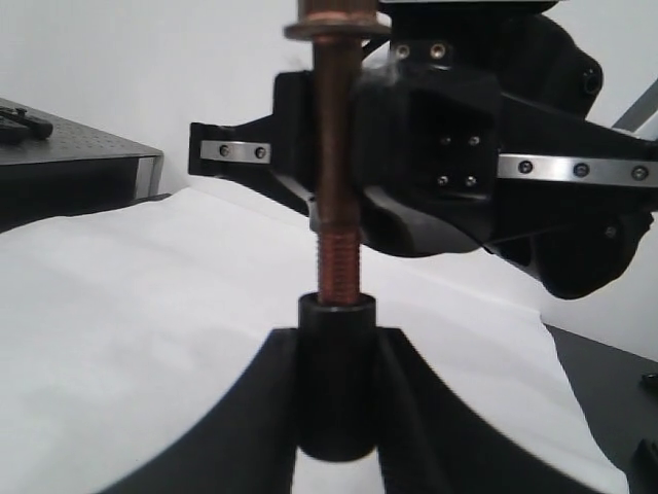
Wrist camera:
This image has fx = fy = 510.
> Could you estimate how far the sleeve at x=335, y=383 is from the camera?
10.4 centimeters from the camera.
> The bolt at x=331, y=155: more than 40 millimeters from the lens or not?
Yes
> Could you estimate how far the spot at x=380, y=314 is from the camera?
I'd estimate 57.3 centimeters.
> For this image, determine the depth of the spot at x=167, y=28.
79.8 centimeters or so.
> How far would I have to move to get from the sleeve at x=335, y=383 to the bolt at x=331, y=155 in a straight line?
Close to 4.6 centimeters.
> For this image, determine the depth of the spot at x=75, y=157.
66.0 centimeters, roughly.
